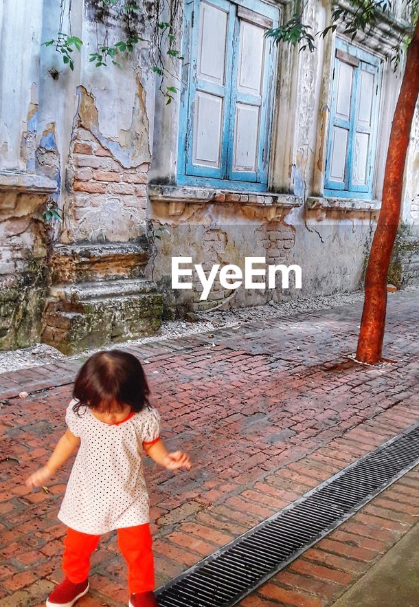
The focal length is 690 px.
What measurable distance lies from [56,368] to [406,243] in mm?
8274

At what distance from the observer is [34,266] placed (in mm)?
5812

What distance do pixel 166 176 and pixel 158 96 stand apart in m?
0.80

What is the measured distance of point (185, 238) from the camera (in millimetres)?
7405

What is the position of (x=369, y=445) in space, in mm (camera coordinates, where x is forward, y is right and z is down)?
(4395, 1019, 905)

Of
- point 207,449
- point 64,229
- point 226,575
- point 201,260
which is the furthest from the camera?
point 201,260

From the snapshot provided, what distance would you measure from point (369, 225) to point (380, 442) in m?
7.03

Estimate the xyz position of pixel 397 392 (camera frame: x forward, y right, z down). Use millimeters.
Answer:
(5569, 1526, 723)

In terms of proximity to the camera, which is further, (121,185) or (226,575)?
(121,185)

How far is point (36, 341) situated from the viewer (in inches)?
233

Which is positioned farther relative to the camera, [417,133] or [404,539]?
[417,133]

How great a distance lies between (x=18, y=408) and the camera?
15.0 ft

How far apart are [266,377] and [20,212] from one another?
7.96ft

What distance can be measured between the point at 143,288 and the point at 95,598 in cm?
408

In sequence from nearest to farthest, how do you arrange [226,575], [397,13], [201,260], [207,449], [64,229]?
[226,575] → [207,449] → [64,229] → [201,260] → [397,13]

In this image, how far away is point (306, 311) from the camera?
29.6ft

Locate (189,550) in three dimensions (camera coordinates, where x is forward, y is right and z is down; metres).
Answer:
(3.05, -0.08, 1.08)

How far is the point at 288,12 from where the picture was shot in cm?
866

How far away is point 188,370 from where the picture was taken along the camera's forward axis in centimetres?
576

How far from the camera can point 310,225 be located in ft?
31.4

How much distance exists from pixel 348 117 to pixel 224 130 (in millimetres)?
3260

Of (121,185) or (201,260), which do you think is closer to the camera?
(121,185)

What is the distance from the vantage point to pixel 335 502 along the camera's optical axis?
11.8 ft
